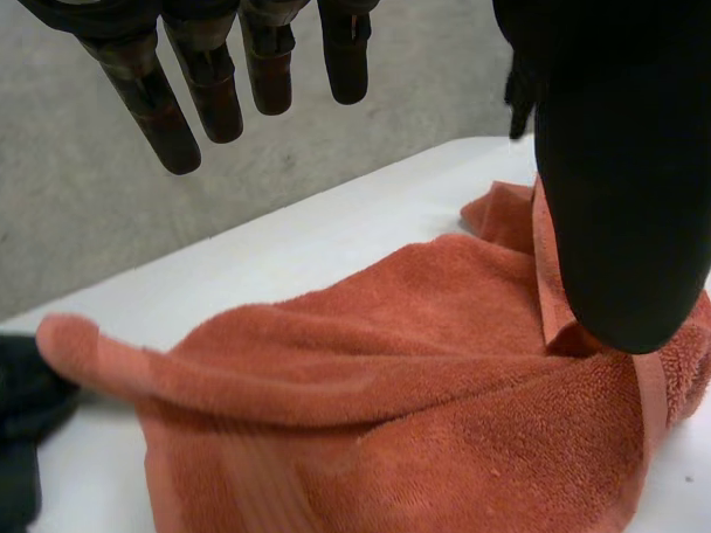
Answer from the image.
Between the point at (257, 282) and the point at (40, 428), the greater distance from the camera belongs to the point at (257, 282).
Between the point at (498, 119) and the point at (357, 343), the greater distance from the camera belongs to the point at (498, 119).
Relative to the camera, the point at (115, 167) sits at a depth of 64 centimeters.
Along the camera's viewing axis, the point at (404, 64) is 90 centimeters out.
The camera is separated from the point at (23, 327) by 56 centimeters.
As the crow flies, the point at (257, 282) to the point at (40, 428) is 25 centimeters.
